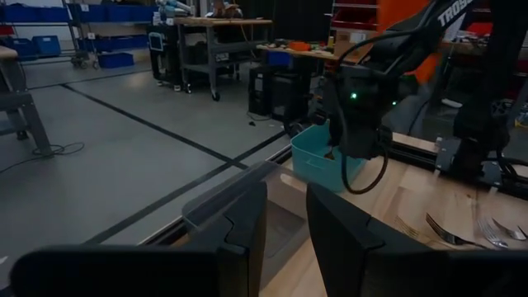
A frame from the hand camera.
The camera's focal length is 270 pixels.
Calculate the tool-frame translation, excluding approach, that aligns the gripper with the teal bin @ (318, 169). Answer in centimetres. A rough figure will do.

right: 9 centimeters, down: 15 centimeters

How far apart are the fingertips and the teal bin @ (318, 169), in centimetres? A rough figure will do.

40 centimeters

